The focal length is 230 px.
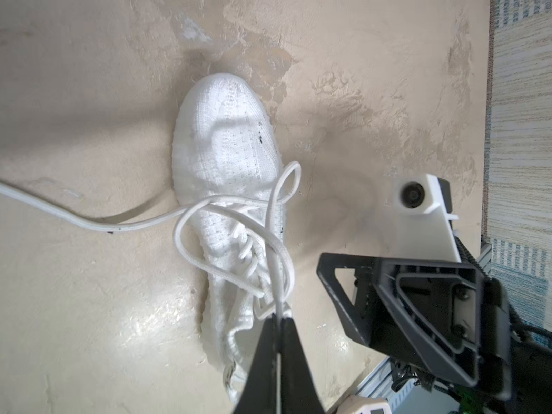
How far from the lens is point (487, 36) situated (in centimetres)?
40.6

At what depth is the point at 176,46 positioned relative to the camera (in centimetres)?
17.2

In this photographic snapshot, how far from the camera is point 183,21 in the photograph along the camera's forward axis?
17.2cm

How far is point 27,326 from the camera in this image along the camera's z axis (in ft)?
0.519

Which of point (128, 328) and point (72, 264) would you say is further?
point (128, 328)

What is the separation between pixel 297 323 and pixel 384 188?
0.676 feet

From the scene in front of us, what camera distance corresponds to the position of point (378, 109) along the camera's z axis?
0.960 feet

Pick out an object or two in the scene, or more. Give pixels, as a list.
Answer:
- thin white lace [274,251]

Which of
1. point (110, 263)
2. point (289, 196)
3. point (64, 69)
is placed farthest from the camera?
point (289, 196)

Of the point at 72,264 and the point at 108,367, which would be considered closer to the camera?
the point at 72,264

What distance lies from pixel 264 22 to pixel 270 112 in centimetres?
7.2

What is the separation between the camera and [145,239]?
18.4cm

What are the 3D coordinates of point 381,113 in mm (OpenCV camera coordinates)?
(137, -114, 296)

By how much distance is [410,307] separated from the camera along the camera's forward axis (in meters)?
0.127

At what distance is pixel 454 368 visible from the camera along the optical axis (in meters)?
0.127

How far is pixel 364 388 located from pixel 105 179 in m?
0.443

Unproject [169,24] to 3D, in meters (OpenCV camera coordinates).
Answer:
(-0.078, -0.125, 0.168)

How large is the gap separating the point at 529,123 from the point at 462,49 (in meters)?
0.225
